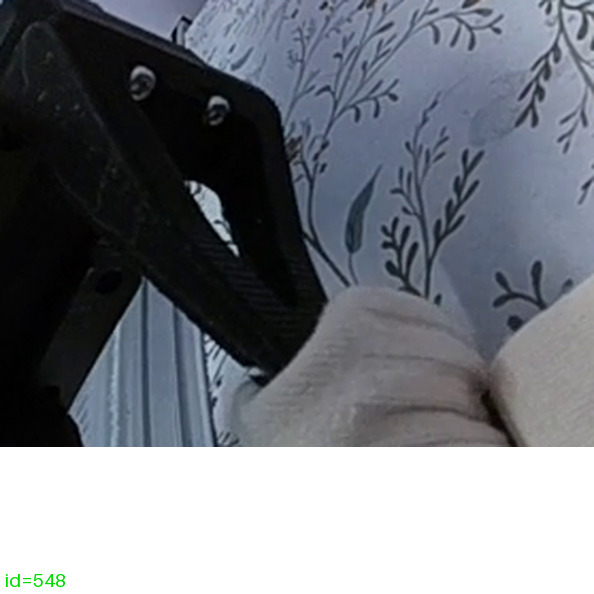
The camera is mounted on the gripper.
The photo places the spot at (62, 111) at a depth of 116 millimeters.
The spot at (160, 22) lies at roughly 697 millimeters from the camera.
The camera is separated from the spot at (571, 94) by 155 millimeters.
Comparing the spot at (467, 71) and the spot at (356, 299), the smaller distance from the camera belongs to the spot at (356, 299).
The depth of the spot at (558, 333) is 103 millimeters.
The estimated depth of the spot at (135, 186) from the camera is 111 millimeters.
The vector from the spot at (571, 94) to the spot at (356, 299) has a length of 80 millimeters.
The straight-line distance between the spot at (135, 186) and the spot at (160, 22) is 627 millimeters.
